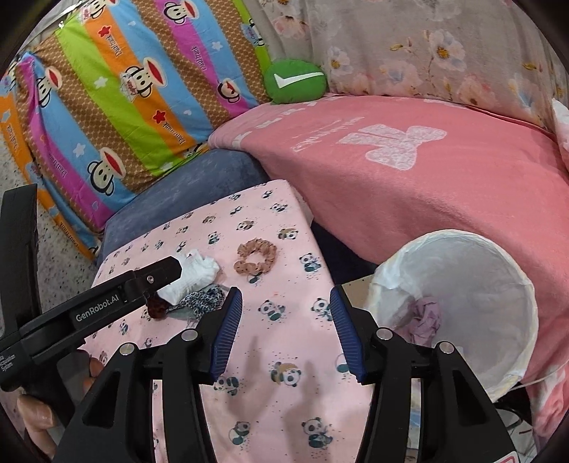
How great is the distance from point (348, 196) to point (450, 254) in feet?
0.81

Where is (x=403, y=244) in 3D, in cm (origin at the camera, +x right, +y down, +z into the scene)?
(22.8, 0.8, 38.6)

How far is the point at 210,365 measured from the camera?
0.07 metres

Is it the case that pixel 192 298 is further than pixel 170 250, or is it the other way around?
pixel 170 250

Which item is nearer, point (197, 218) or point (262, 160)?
point (197, 218)

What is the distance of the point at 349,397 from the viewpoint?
17.3 cm

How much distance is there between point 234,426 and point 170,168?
3.592 feet

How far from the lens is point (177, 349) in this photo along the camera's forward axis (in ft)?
0.22

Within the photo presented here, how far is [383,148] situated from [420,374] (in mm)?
459

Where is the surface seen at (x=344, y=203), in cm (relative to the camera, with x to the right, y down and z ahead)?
(13.3, -8.2, 48.1)

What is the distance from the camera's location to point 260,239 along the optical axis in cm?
36.4

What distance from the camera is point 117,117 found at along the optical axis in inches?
24.94

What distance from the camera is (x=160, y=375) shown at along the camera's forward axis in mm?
63

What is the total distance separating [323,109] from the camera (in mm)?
770

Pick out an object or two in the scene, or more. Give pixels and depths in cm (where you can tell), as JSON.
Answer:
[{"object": "white-lined trash bin", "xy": [480, 284]}, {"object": "striped monkey-print quilt", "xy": [123, 89]}, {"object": "glove", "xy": [194, 273], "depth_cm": 31.8}, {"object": "tan scrunchie", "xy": [254, 257], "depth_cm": 36.0}]

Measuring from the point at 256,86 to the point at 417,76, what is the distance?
2.791 feet

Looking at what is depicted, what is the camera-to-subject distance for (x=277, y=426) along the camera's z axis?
0.550ft

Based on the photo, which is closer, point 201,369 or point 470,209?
point 201,369
